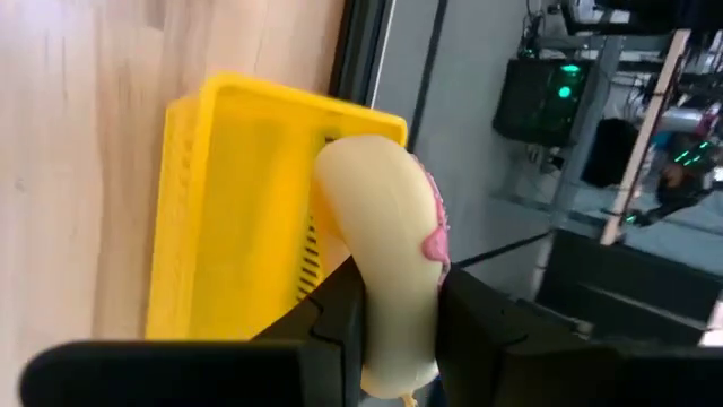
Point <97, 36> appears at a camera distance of 5.3 inches.
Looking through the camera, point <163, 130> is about 6.4 inches away.
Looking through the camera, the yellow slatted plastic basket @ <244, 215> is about 8.0 inches away.
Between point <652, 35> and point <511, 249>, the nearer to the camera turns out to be point <652, 35>.
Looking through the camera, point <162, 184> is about 6.4 inches away.
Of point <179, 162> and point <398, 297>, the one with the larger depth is point <179, 162>.
